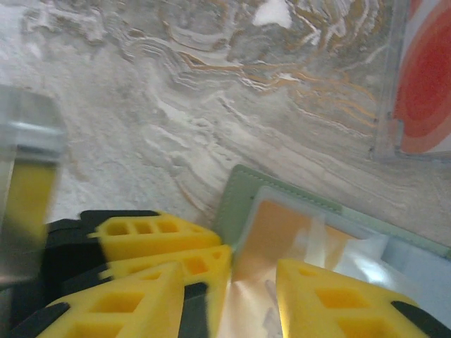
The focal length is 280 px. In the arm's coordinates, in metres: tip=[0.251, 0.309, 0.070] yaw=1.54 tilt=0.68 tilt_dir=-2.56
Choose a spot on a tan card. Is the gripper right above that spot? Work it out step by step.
Tan card: pixel (282, 225)
Going straight down, the gripper lands at: (268, 249)
Gap right in the image ≈ 0.007 m
Gap up in the image ≈ 0.011 m
Image right, in the arm's axes = (cos(yaw), sin(yaw)) = (cos(1.54), sin(1.54)) = (0.031, 1.000)
Image up, in the arm's axes = (-sin(yaw), cos(yaw)) = (-1.000, 0.031)
Move = gap right * image right + gap up * image up = 0.007 * (0.031, 1.000) + 0.011 * (-1.000, 0.031) = (-0.011, 0.007) m
Goal = tip + move = (0.251, 0.309) + (-0.011, 0.007) = (0.240, 0.316) m
Distance to move = sqrt((-0.011)^2 + 0.007^2) = 0.013 m
Lined up (within 0.02 m)? 0.013 < 0.02, so yes
